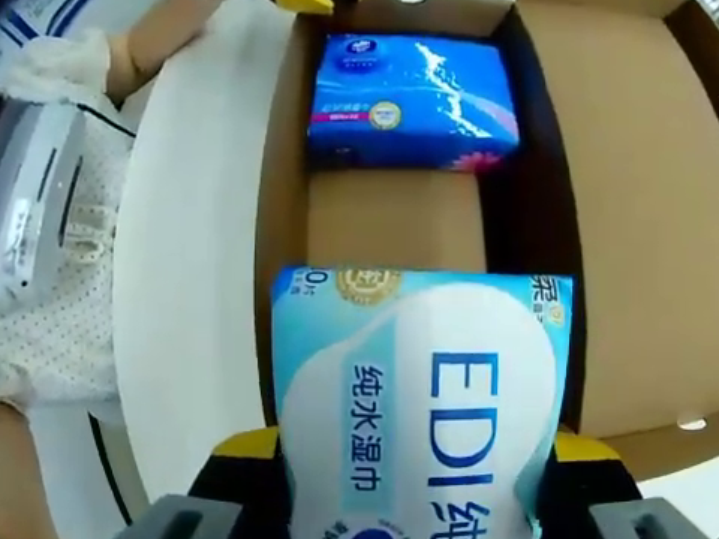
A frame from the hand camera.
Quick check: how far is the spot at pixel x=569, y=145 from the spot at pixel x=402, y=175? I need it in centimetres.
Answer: approximately 12.4 cm
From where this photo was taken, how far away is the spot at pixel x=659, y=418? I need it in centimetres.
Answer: approximately 9.1 cm
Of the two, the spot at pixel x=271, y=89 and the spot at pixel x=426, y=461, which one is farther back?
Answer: the spot at pixel x=271, y=89
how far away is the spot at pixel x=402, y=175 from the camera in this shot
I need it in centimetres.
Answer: approximately 22.7 cm
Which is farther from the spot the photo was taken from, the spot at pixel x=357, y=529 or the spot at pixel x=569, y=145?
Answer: the spot at pixel x=569, y=145
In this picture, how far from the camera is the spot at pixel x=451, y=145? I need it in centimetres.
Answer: approximately 18.2 cm
